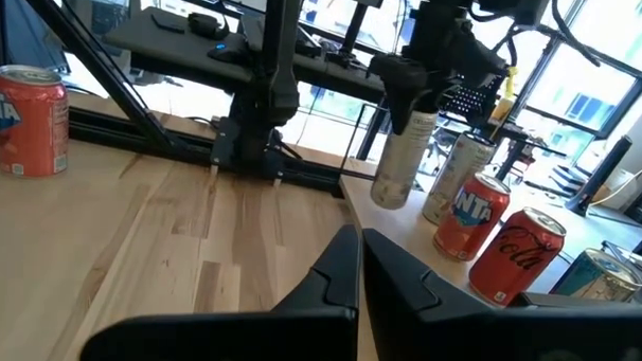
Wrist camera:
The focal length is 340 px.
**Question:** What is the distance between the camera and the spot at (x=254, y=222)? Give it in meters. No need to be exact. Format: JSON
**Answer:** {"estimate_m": 0.50}

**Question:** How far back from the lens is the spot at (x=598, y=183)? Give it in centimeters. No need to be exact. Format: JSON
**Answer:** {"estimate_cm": 371}

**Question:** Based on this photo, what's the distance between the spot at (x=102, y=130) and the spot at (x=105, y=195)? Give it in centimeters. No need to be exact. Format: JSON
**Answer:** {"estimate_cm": 16}

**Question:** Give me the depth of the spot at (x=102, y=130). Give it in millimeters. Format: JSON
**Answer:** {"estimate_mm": 551}

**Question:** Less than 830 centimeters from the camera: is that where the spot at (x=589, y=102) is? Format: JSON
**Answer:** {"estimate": true}

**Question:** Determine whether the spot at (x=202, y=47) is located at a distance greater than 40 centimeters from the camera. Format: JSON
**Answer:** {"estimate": true}

